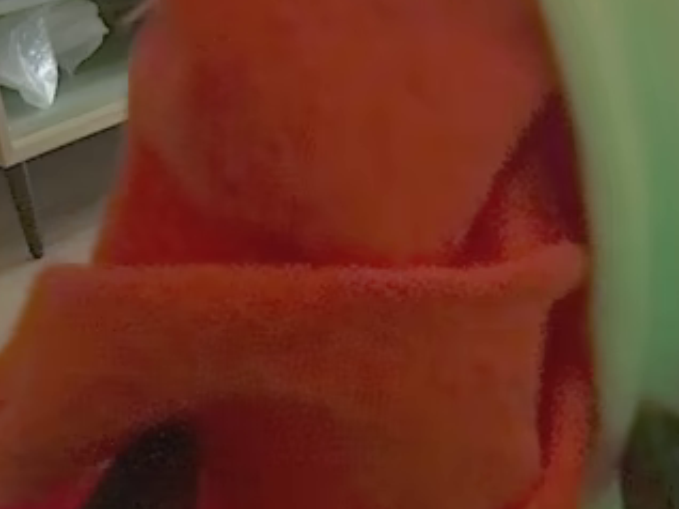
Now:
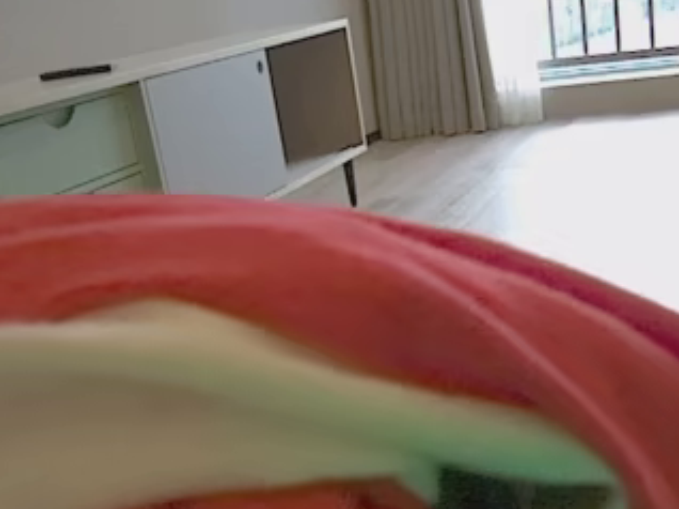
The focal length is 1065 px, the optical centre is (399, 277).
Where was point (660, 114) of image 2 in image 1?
out of view
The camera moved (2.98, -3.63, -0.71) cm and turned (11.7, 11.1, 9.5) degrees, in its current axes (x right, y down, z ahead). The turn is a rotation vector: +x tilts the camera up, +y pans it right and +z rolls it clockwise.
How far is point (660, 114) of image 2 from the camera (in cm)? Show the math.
Match in image 1: out of view, so can't triangulate
Depth by eye: about 343.4 cm
